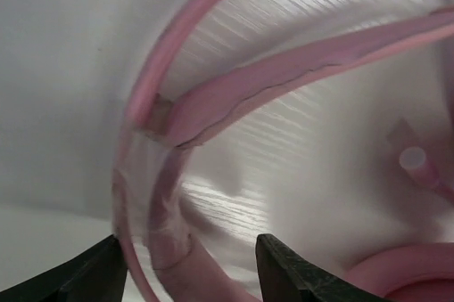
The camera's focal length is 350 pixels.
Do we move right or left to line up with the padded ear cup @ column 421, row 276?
Right
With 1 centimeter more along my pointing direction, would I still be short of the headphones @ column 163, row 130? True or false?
True
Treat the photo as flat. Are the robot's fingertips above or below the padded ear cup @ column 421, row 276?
Above
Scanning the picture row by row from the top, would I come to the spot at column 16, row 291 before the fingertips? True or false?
False
